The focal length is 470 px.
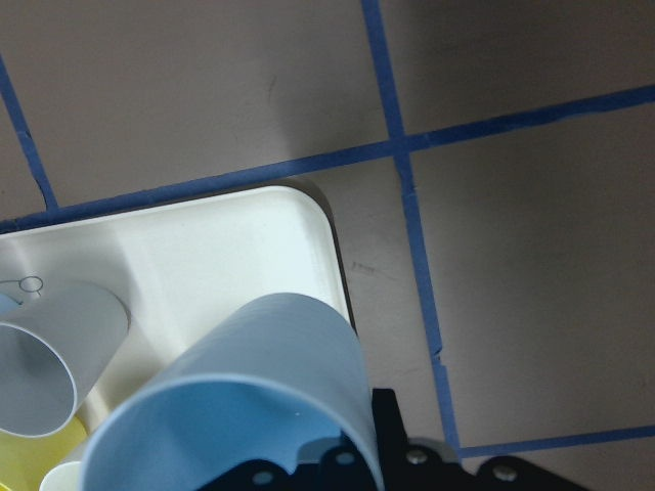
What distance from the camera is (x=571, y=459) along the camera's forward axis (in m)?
0.354

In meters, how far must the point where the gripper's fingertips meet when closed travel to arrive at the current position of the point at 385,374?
0.187

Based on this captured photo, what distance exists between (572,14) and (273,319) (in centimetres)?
23.9

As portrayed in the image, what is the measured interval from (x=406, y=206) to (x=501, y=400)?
6.37 inches

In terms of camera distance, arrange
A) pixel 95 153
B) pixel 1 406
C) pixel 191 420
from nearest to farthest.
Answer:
pixel 191 420 → pixel 1 406 → pixel 95 153

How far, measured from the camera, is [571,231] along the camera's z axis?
30.1cm

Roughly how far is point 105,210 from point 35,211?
0.050 m

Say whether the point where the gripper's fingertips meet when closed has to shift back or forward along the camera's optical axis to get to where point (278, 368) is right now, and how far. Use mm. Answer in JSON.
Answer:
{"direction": "back", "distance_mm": 31}

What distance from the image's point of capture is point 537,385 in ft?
1.105

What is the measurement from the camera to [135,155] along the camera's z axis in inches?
12.02

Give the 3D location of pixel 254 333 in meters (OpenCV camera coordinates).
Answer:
(-0.024, 0.028, 0.149)

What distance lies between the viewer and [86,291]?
1.036 ft

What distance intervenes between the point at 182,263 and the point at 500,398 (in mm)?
246

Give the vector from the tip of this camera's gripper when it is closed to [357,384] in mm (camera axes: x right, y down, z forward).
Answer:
(-4, -15, -15)

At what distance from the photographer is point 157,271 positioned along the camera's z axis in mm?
326

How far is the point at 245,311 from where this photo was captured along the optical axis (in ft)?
0.600

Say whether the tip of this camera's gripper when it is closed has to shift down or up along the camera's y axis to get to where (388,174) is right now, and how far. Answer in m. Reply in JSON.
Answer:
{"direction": "up", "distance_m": 0.103}

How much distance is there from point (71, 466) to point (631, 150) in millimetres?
382

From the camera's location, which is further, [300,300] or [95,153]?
[95,153]

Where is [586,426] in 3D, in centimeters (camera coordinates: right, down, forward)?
(18.6, 13.3, 34.4)

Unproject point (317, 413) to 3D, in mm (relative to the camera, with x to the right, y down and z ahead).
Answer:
(-5, 59, 164)

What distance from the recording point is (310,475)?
0.353ft

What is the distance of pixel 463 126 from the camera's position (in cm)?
28.5

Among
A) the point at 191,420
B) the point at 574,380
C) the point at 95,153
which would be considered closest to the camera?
the point at 191,420

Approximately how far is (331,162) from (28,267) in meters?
0.226

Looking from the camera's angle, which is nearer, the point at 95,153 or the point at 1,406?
the point at 1,406

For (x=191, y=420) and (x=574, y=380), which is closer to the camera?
(x=191, y=420)
